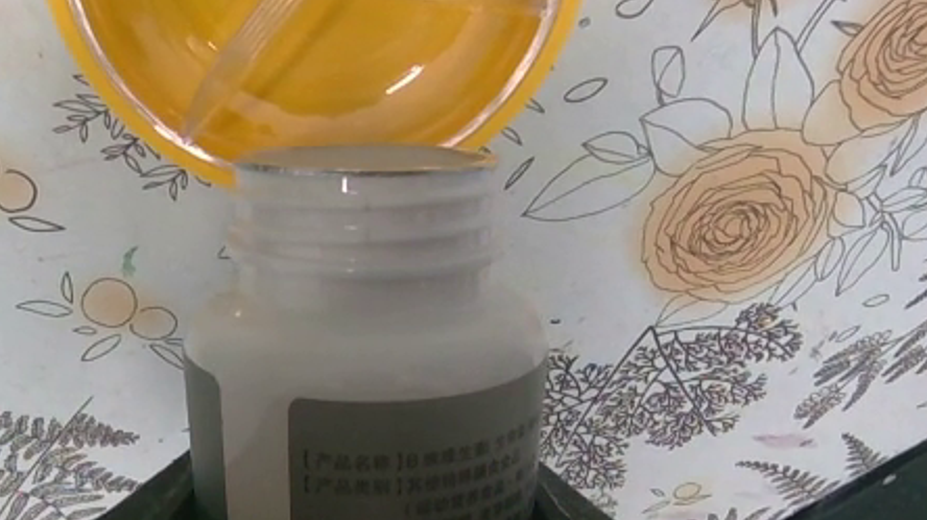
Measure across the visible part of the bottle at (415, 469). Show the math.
Actual span ≈ 4.5 cm
Edge pixels: (195, 469), (535, 469)
Apparent span = 535 - 195 = 340 px
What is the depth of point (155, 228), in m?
0.15
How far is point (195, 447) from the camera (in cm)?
11.1
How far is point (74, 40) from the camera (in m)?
0.11
